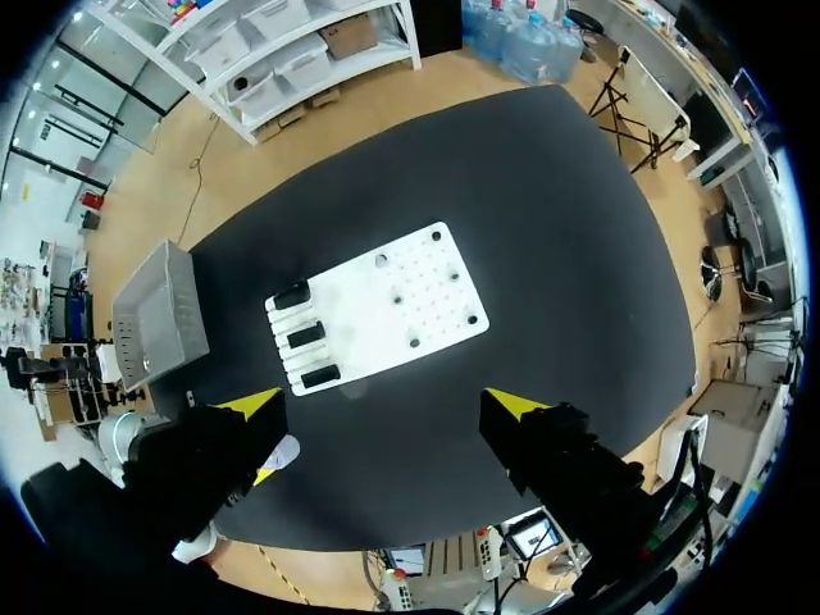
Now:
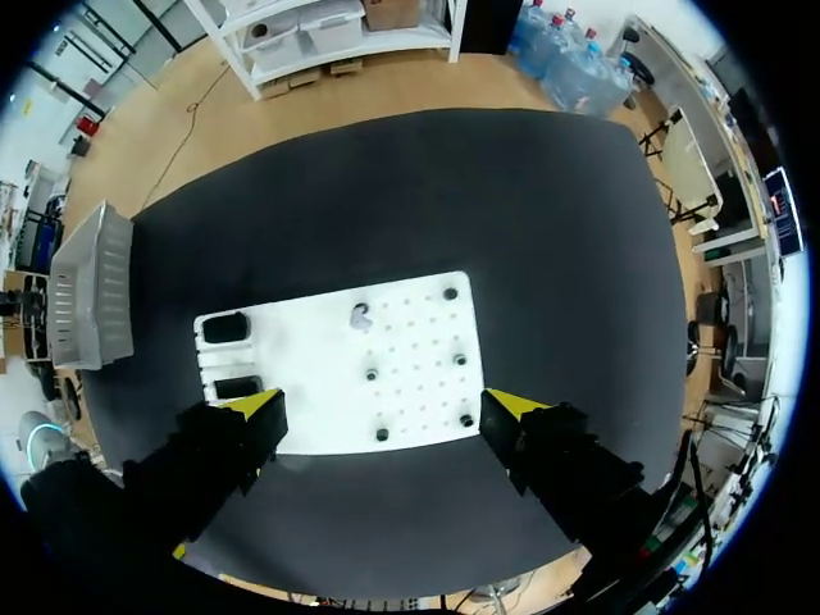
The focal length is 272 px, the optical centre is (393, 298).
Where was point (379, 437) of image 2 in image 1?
[413, 345]
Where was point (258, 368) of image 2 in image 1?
[319, 319]
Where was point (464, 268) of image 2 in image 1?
[442, 219]
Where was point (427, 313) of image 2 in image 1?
[424, 252]
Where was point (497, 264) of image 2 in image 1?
[465, 212]
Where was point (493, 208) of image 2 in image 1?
[454, 177]
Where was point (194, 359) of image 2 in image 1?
[267, 330]
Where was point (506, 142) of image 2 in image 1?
[454, 131]
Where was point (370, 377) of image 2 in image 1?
[397, 301]
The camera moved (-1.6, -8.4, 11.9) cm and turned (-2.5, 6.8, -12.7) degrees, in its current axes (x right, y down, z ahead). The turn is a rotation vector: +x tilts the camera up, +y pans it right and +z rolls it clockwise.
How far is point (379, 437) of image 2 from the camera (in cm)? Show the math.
Same point in image 1: (413, 345)
Lens distortion: too large to triangulate
Depth by eye ≈ 22.6 cm
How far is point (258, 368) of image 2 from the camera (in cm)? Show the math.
Same point in image 1: (319, 319)
Lens distortion: too large to triangulate
Depth by eye ≈ 24.2 cm
